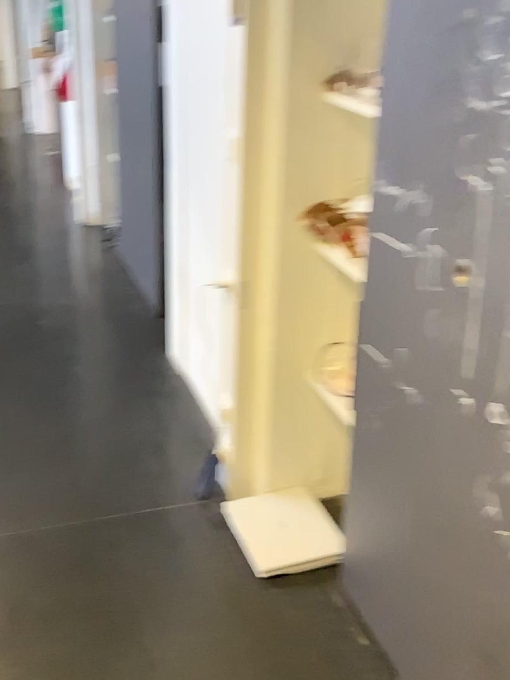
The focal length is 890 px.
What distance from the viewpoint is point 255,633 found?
2.25 metres

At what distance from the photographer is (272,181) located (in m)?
2.37

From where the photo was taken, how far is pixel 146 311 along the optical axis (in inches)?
165

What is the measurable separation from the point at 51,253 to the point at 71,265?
243mm

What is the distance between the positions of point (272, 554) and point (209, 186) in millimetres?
1215

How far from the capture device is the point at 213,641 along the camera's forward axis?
2.21 m

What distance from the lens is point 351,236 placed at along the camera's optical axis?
7.73 feet

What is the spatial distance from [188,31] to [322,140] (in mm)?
969

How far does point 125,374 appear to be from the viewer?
358 cm

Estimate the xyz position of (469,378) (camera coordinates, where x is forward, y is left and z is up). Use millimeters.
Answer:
(1621, -387, -69)

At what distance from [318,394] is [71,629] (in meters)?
0.94

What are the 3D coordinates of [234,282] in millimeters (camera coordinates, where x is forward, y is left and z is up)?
(2552, 59, 167)

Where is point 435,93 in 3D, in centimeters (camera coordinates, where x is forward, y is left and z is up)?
(169, -34, 47)

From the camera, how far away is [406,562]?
1993 millimetres

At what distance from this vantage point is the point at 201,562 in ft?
8.21

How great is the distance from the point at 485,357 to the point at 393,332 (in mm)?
424

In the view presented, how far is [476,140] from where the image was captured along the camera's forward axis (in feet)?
4.99

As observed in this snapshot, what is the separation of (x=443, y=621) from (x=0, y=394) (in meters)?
2.08
